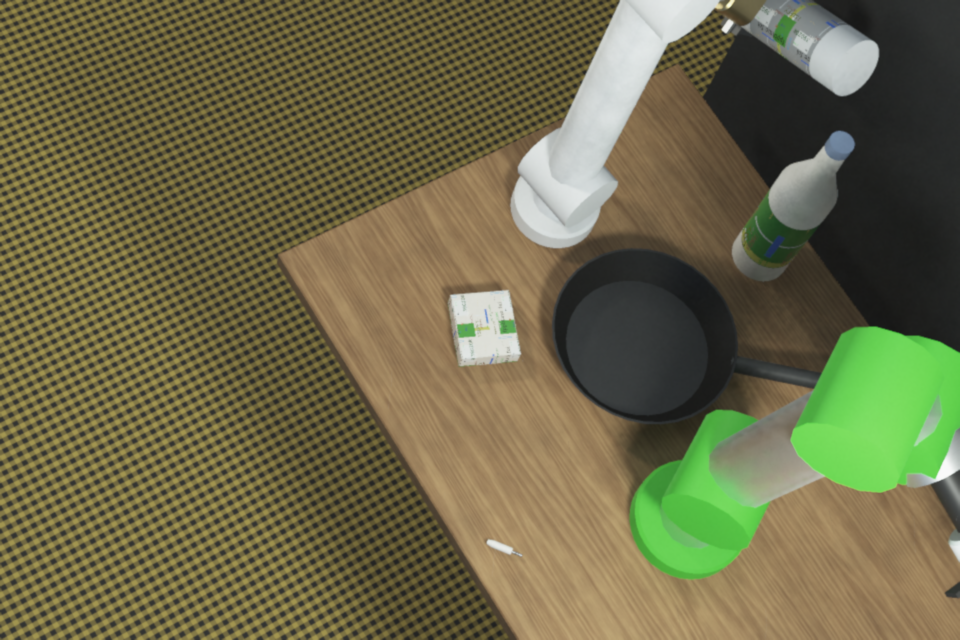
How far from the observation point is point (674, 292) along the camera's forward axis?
2127 mm

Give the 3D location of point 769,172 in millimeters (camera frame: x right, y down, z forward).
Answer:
(430, -219, 2436)

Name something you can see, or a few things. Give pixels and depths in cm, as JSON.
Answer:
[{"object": "pan", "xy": [652, 338], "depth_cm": 209.8}, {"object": "bottle", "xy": [791, 212], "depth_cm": 200.1}]

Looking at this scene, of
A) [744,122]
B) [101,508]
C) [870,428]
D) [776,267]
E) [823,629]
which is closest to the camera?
[870,428]

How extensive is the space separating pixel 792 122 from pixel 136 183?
127.1 centimetres

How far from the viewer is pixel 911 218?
2.189 meters

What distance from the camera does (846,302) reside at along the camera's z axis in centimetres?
217.2

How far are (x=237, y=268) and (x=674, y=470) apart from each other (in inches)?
48.02

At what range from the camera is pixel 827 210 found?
2000mm

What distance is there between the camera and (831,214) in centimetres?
234.6

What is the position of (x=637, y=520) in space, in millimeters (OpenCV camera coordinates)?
(189, 240, 1964)

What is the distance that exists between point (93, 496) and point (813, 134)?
133.2cm

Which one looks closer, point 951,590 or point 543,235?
point 951,590

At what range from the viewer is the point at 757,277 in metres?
2.156

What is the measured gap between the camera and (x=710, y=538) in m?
1.857

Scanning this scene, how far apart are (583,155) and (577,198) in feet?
0.244

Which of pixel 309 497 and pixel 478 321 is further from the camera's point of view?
pixel 309 497

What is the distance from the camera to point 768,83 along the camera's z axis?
2335mm
